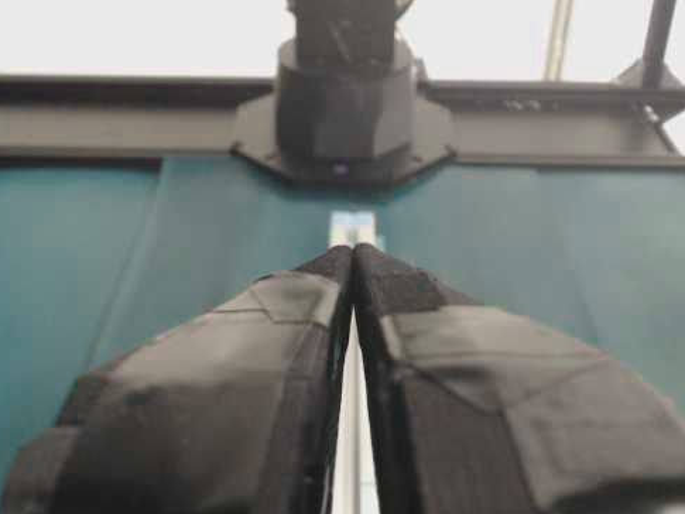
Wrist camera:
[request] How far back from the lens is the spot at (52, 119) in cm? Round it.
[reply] Roughly 83 cm.
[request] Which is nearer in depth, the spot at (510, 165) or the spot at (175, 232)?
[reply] The spot at (175, 232).
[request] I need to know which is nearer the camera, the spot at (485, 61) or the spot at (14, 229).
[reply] The spot at (14, 229).
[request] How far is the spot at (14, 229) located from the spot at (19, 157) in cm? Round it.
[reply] Roughly 11 cm.
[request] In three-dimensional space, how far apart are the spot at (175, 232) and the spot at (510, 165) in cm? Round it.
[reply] Roughly 29 cm.
